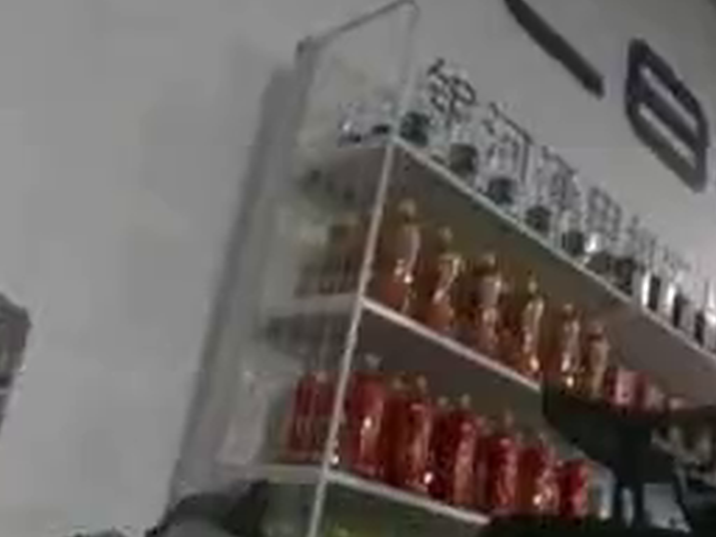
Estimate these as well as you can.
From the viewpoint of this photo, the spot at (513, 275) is 34 in away.
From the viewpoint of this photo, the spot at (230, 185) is 32 in away.
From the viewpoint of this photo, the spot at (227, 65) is 33 in away.
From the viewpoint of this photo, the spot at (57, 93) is 28 in away.
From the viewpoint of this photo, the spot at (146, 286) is 29 in away.
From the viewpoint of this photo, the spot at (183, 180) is 30 in away.
